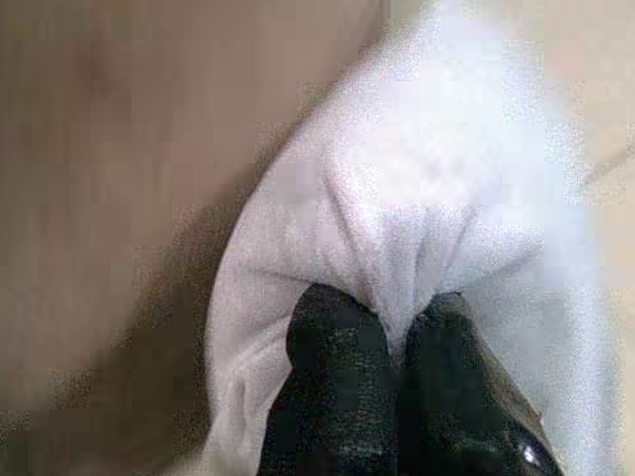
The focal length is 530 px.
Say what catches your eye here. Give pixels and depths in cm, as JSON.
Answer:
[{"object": "grey pillow", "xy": [441, 214], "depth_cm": 8.2}]

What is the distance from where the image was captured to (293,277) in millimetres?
94

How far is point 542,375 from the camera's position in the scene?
110 mm

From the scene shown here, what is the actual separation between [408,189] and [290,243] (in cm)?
2.3

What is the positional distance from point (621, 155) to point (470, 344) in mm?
632

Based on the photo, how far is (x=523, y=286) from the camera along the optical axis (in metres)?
0.098

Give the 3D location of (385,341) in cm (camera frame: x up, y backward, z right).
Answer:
(-1.4, -7.2, 0.9)

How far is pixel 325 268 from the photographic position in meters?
0.084

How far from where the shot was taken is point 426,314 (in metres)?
0.077

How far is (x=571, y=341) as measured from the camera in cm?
10.9

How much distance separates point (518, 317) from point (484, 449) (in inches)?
1.98

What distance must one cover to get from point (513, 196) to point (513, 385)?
41mm

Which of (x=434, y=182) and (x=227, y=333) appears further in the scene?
(x=227, y=333)

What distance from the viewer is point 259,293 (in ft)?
0.340

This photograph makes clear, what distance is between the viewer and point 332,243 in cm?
8.3

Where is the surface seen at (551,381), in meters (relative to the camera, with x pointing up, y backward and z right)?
(-0.031, -0.111, 0.051)

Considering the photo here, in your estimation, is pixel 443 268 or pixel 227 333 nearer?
pixel 443 268

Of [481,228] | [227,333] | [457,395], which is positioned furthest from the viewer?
[227,333]
